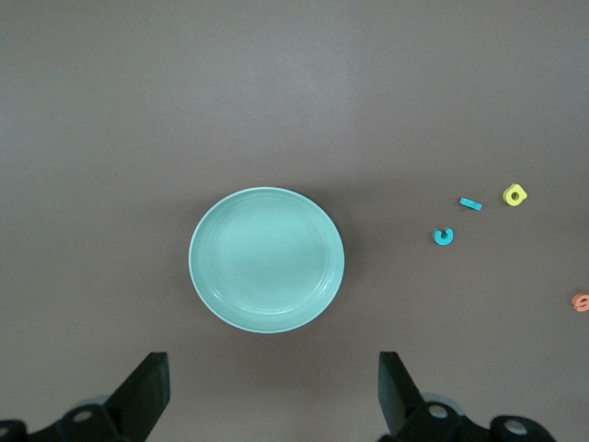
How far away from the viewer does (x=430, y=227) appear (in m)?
0.475

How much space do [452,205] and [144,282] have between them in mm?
426

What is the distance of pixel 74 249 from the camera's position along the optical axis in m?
0.469

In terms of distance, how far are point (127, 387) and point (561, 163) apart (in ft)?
1.773

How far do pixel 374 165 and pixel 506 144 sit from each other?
171 mm

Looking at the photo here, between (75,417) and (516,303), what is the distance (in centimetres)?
55.6

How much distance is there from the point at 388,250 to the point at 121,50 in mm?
410

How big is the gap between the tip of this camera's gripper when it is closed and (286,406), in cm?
43.2

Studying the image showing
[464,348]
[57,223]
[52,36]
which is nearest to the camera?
[52,36]

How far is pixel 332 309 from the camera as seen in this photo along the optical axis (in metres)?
0.502

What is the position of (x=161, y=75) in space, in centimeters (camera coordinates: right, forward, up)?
(-16.1, 41.9, 17.7)

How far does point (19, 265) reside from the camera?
18.63 inches

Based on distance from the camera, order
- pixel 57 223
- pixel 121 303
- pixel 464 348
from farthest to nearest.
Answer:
pixel 464 348 > pixel 121 303 > pixel 57 223

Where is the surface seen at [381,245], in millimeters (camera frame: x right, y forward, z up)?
(113, 480, -27)

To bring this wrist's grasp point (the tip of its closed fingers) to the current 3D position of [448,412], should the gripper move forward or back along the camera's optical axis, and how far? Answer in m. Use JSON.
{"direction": "back", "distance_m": 0.062}

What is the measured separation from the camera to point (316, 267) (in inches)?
18.87

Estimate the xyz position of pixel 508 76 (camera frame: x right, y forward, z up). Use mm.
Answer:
(257, 430, 180)

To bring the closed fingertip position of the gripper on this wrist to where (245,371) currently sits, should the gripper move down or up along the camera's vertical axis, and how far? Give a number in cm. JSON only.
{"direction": "down", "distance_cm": 15.3}

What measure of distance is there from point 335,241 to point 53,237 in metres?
0.369

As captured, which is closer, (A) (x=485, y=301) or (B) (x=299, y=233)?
(B) (x=299, y=233)

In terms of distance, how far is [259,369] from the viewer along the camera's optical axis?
0.522 metres

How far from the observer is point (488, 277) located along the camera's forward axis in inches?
19.49

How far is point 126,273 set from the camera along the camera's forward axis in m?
0.480

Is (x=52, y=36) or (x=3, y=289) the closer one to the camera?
(x=52, y=36)

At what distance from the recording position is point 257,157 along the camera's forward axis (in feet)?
1.467

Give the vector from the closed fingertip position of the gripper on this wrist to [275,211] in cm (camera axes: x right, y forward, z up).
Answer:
(-1.8, 29.6, 8.0)

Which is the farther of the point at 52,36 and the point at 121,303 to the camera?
the point at 121,303
